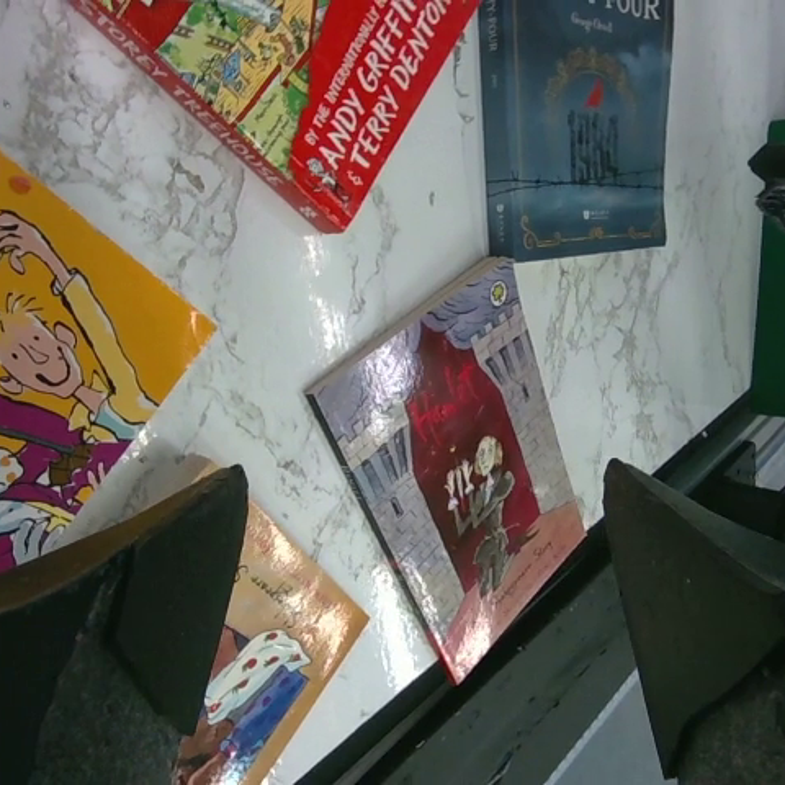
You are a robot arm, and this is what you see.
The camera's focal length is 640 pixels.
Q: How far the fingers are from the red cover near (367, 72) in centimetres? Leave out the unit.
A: 17.4
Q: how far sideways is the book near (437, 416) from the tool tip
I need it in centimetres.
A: right: 0.6
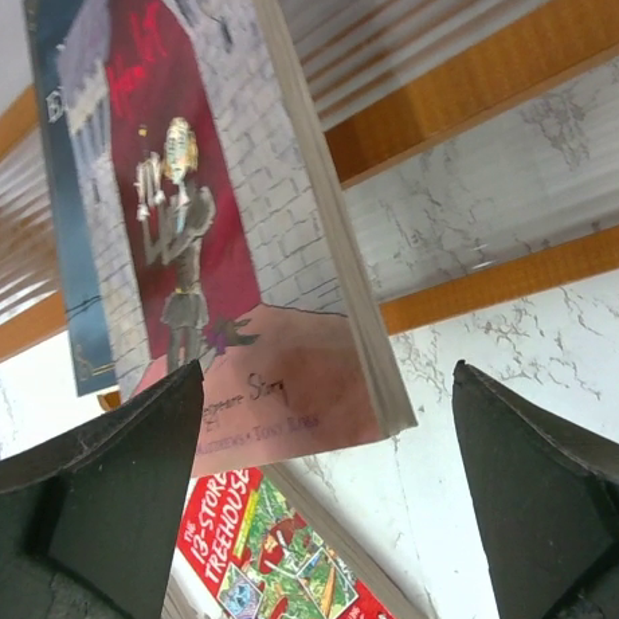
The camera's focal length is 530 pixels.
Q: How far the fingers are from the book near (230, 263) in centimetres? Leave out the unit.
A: 4.8
